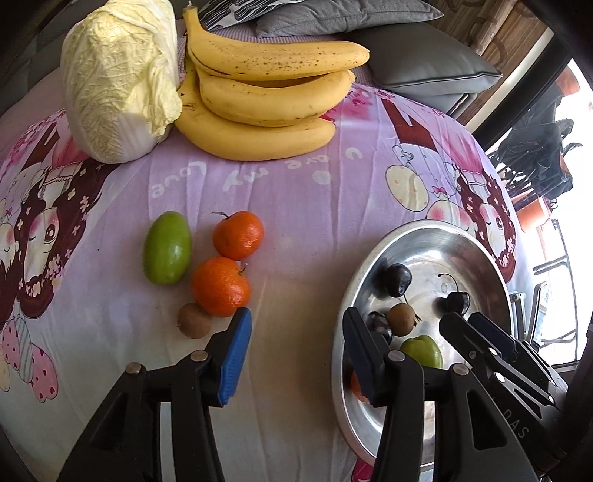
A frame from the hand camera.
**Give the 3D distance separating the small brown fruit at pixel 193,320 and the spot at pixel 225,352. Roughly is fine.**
6 centimetres

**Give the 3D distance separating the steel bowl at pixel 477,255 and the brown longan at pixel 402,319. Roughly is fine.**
13 centimetres

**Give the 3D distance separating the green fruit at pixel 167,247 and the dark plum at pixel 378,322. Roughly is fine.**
15 centimetres

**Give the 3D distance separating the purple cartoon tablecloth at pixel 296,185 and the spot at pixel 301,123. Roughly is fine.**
7 centimetres

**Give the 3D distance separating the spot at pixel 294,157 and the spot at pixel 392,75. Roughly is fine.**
31 centimetres

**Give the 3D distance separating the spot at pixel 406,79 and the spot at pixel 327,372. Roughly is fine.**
48 centimetres

